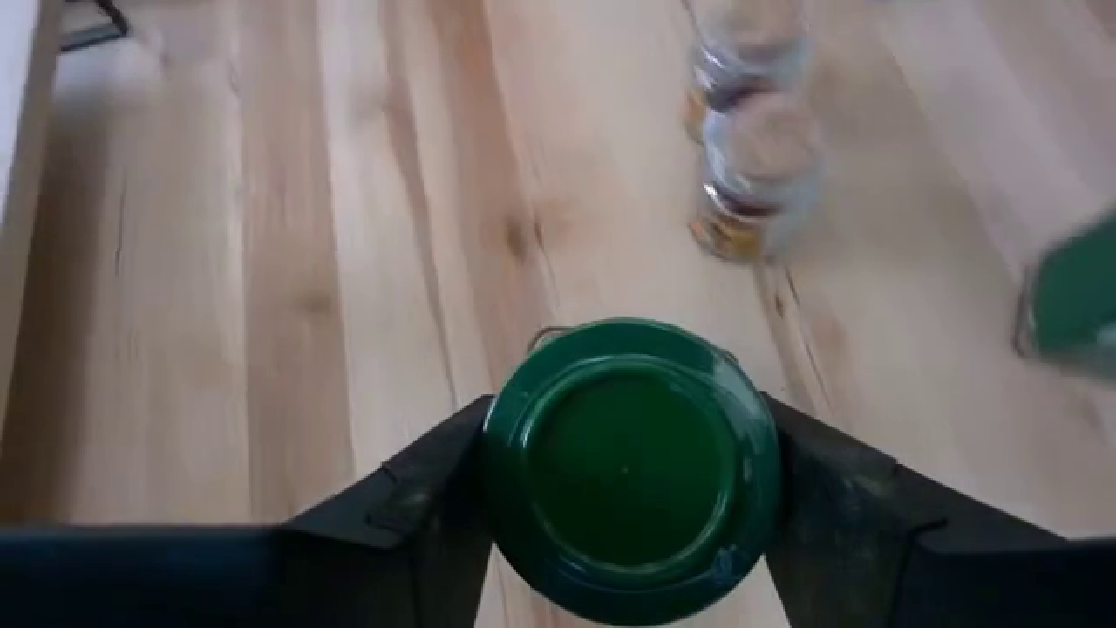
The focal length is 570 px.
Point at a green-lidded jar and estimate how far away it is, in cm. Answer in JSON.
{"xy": [633, 442], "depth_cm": 8.1}
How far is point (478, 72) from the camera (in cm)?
27.6
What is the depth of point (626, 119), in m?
0.258
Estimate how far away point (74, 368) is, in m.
0.248
